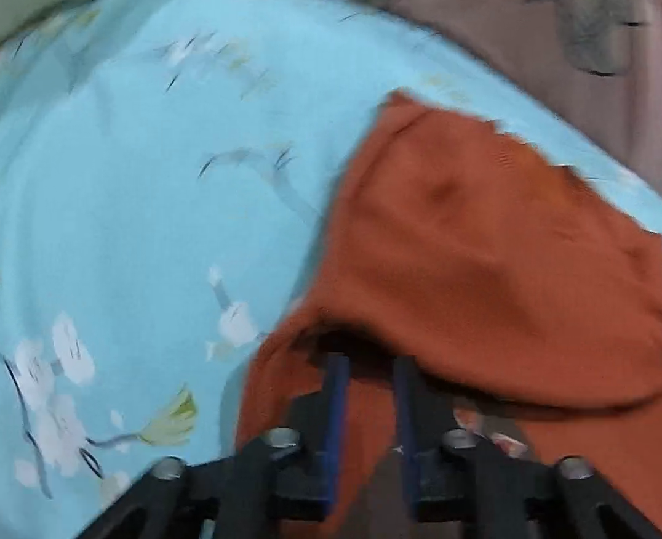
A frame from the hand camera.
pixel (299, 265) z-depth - 17.4cm
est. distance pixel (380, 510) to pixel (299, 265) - 11.1cm
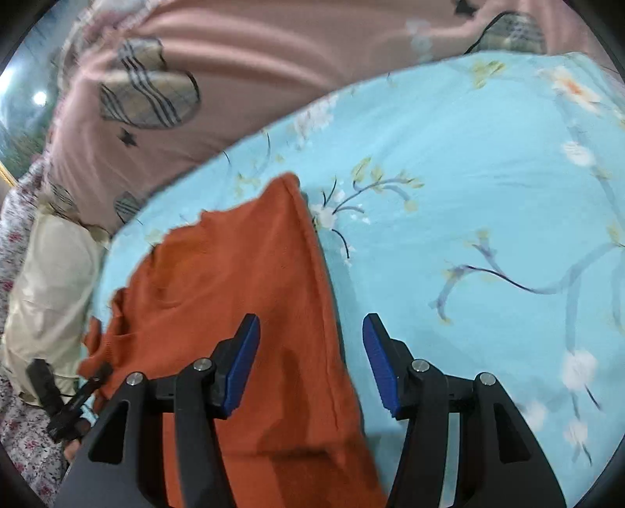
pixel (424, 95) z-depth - 19.2cm
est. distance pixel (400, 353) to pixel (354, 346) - 6.1cm
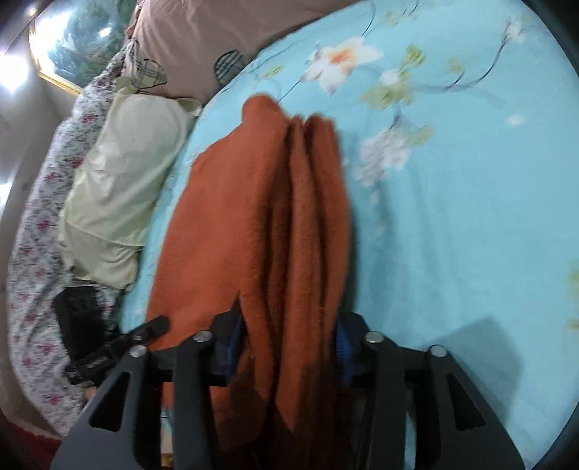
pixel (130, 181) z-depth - 45.2cm
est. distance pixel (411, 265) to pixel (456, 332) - 4.3cm
